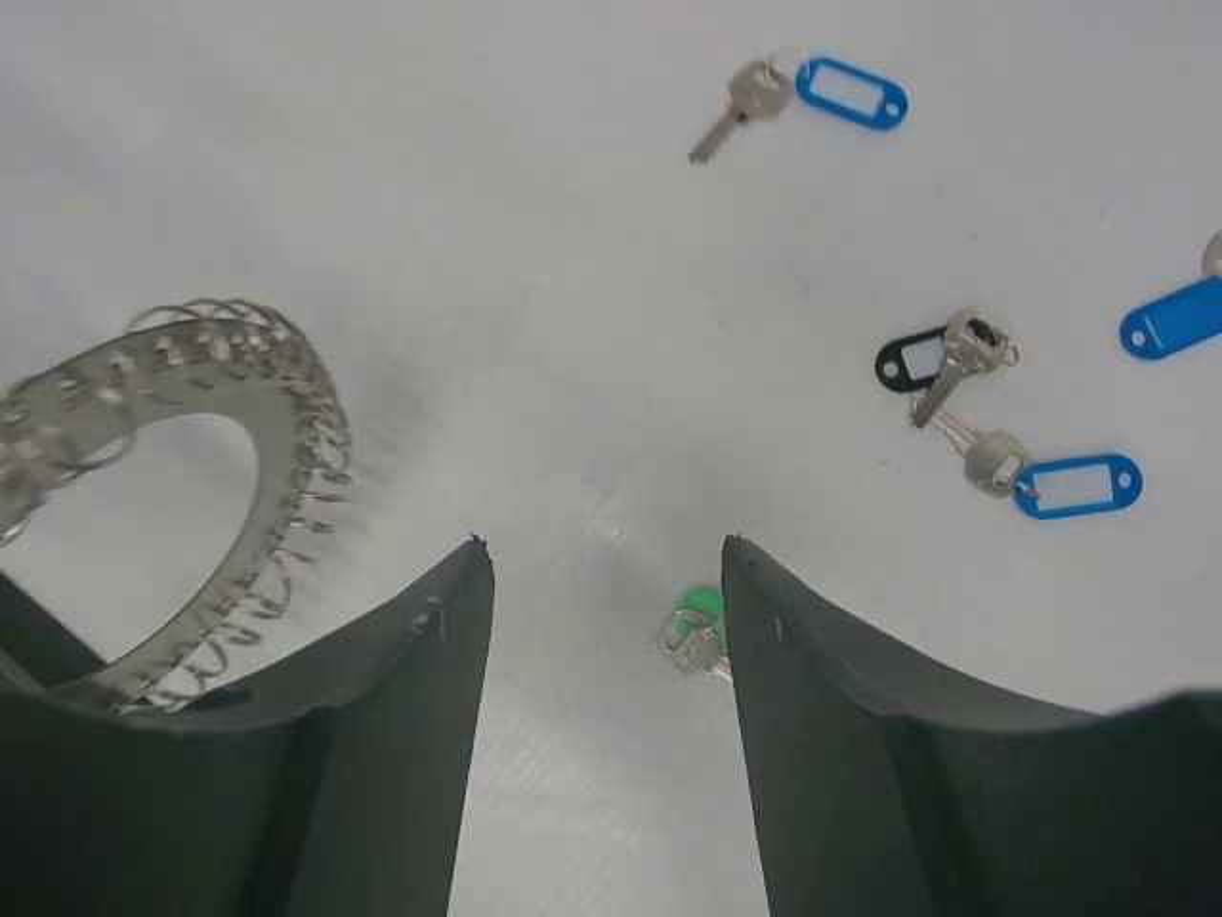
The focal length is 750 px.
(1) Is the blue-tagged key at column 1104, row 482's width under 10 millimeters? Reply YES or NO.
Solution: NO
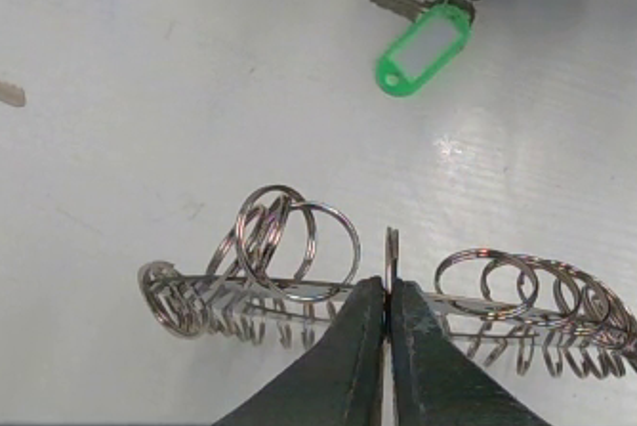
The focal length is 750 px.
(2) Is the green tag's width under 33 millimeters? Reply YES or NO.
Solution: YES
